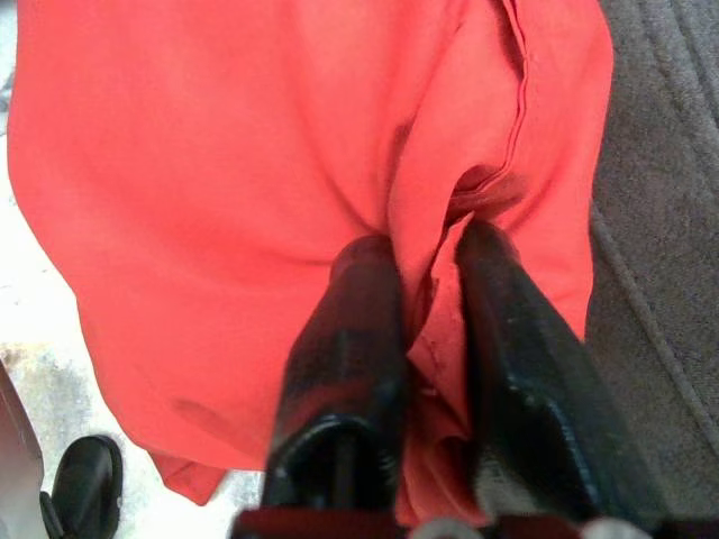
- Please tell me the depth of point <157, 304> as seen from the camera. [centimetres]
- 12.0 cm
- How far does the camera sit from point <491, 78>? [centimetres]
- 8.0 cm
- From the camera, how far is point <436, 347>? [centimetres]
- 6.2 cm
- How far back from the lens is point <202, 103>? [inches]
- 4.2 in
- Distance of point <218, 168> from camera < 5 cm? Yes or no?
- no
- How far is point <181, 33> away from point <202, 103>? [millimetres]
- 18 mm
